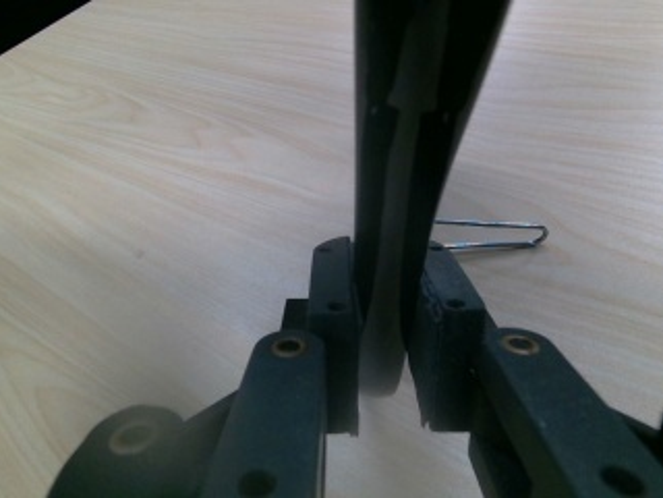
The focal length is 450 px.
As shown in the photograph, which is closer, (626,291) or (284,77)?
(626,291)

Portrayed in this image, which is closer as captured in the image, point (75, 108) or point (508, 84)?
point (508, 84)

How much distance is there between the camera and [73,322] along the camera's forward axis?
233 millimetres

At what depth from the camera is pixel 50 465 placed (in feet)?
0.611

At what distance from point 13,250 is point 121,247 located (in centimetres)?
7.8

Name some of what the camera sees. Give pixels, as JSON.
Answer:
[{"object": "thin bent metal wire", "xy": [498, 237]}]

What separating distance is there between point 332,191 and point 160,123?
0.167m

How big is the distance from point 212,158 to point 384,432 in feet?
0.680

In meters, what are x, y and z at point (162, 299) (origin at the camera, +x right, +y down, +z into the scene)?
(-0.086, 0.026, 0.230)

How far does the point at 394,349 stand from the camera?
0.317 feet

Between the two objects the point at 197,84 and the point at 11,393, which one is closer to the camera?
the point at 11,393

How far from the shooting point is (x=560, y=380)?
63 mm

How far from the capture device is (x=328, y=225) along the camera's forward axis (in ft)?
0.784

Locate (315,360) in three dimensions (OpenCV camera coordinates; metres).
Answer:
(-0.002, 0.017, 0.068)

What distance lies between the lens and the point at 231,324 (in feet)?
0.696

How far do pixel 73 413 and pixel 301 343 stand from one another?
0.583ft

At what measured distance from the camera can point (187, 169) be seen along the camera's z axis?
0.296 metres

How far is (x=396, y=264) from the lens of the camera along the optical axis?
7.9 cm
